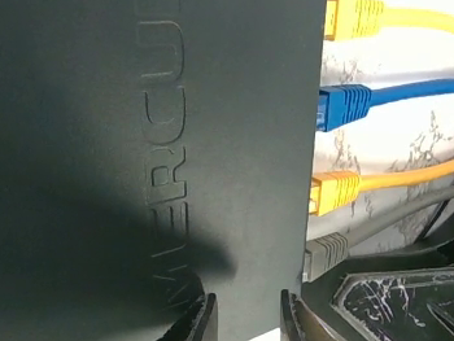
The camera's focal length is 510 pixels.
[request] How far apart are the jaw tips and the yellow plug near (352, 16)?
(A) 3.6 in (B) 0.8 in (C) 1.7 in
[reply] A
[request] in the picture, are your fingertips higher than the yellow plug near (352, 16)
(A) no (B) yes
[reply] A
